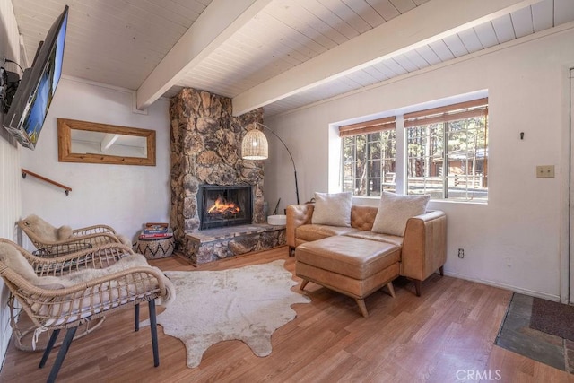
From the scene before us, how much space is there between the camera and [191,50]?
7.29 feet

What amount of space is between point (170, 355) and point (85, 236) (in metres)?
1.30

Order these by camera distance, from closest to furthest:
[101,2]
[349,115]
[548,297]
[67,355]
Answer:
[67,355] < [101,2] < [548,297] < [349,115]

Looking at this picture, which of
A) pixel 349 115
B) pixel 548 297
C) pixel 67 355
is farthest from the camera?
pixel 349 115

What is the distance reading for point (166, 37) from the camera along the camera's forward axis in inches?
93.2

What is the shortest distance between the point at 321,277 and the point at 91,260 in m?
1.89

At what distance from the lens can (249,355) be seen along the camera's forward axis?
1.57 meters

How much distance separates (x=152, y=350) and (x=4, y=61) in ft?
6.76

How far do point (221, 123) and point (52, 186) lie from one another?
2.26m

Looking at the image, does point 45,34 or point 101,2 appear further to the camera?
point 45,34

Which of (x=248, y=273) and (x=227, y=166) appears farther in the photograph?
(x=227, y=166)

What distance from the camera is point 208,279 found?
2.75 meters

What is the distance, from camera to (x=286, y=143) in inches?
188

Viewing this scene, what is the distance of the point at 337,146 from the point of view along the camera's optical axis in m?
4.19

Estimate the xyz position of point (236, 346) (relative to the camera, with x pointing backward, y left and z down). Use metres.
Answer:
(-1.65, 0.32, 0.99)

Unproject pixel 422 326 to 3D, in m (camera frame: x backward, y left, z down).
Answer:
(-1.88, -0.99, 0.98)

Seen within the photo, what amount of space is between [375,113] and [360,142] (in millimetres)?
645

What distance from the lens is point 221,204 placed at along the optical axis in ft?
13.5

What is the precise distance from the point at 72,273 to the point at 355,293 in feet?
6.78

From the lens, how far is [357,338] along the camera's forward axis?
173 centimetres

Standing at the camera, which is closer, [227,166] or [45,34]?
[45,34]

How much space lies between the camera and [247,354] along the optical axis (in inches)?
62.0

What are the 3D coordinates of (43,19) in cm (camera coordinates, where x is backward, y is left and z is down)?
(-210, 199, -140)
